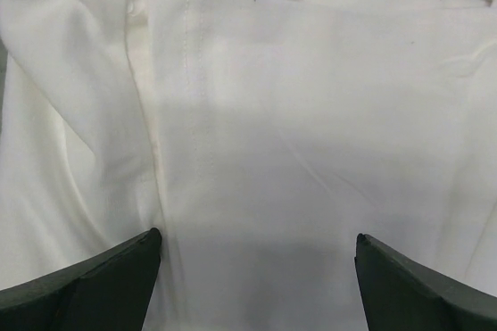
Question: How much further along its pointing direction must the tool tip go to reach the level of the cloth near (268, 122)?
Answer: about 0.047 meters

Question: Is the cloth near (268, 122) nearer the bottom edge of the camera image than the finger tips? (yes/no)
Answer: no

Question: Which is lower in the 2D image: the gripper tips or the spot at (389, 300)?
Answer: the spot at (389, 300)

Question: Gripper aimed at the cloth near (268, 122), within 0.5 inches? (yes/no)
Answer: no

